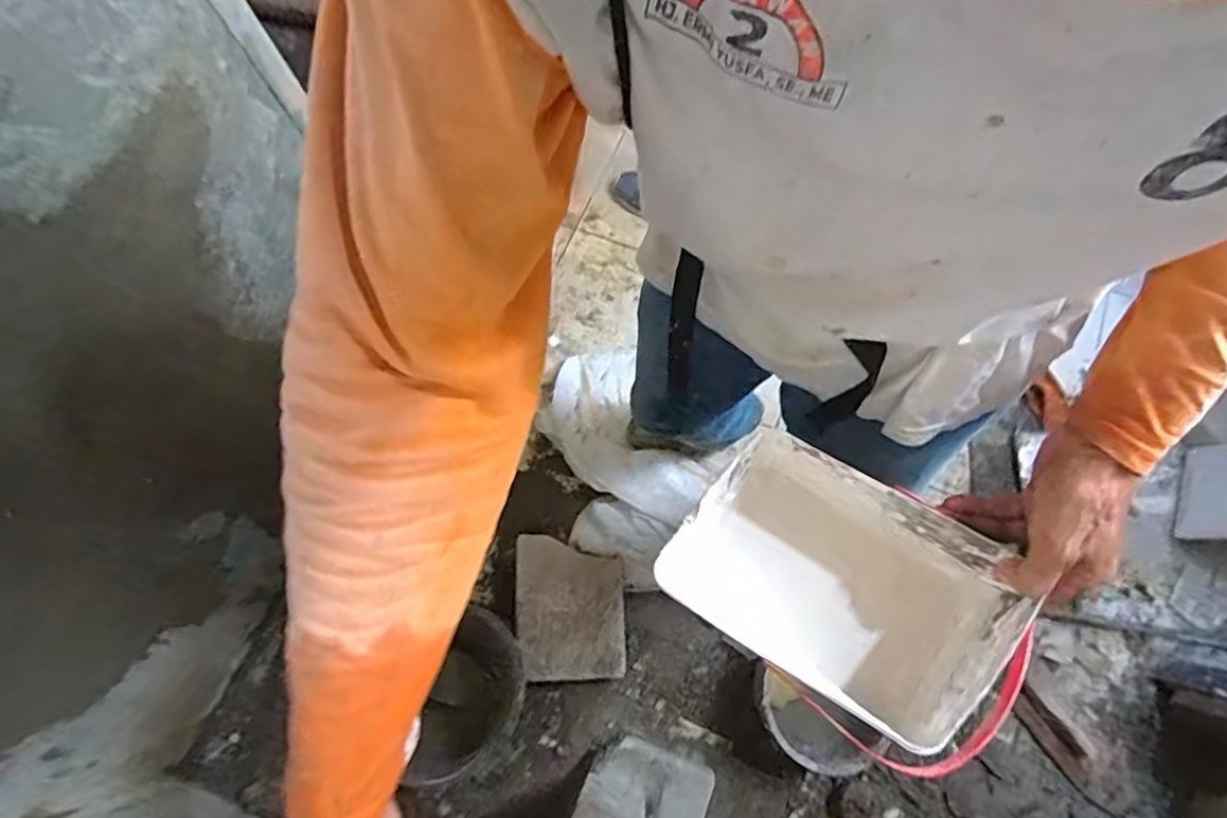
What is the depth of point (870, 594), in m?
0.47
